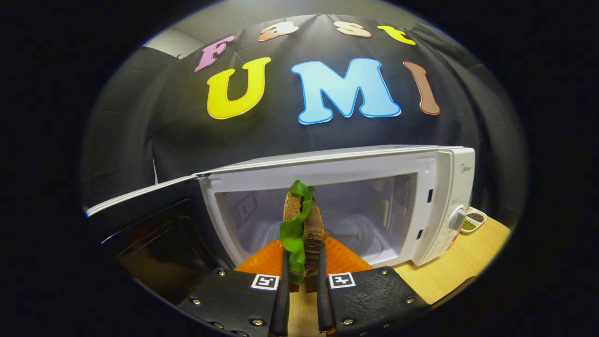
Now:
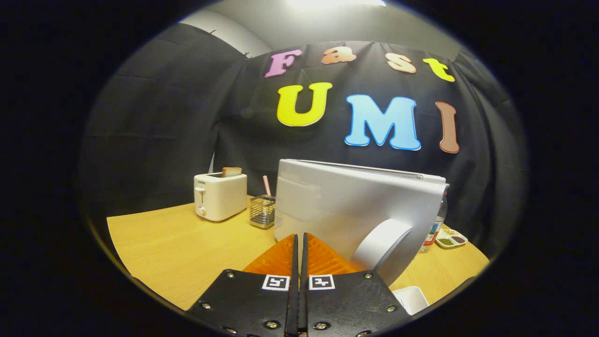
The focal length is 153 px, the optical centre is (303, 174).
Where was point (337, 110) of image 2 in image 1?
[282, 85]
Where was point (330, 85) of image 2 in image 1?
[268, 59]
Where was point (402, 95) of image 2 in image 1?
[362, 56]
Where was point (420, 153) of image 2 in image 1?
[401, 119]
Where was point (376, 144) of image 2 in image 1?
[343, 116]
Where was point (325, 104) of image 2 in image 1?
[264, 81]
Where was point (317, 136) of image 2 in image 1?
[261, 123]
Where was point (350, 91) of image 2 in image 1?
[295, 61]
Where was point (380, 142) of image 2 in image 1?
[347, 113]
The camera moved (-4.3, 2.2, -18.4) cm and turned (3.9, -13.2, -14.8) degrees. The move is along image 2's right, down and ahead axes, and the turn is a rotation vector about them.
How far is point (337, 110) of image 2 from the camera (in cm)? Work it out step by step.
In image 1: (282, 85)
Lens distortion: too large to triangulate
Depth ≈ 65.4 cm
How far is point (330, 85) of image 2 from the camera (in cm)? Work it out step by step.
In image 1: (268, 59)
Lens distortion: too large to triangulate
Depth ≈ 67.1 cm
